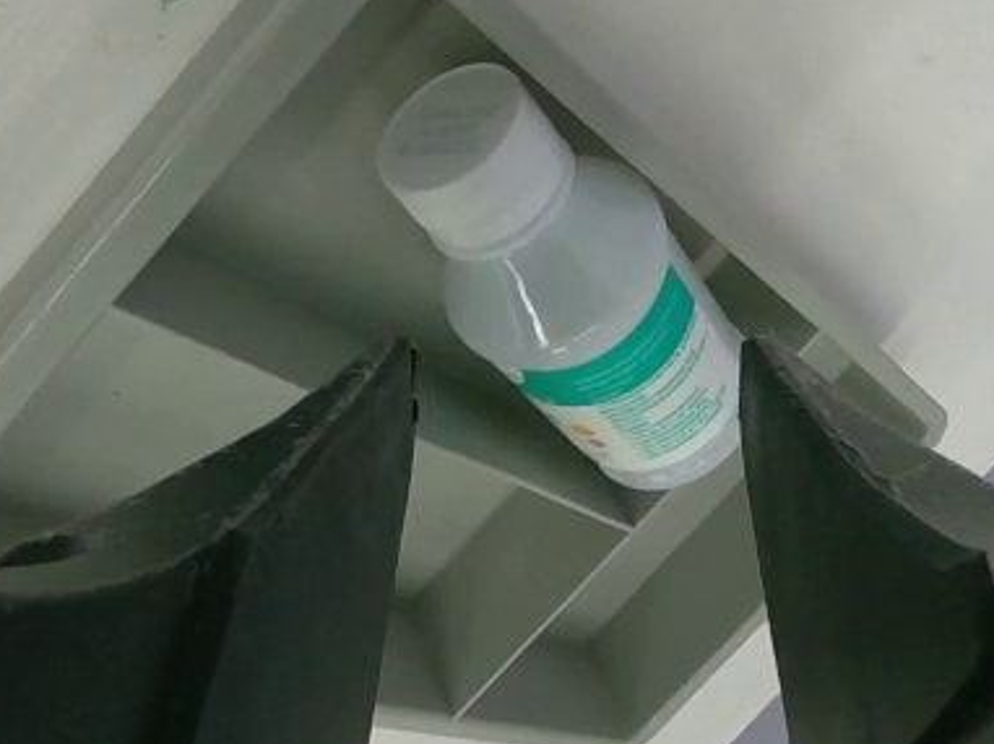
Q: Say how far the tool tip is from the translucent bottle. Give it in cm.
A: 3.2
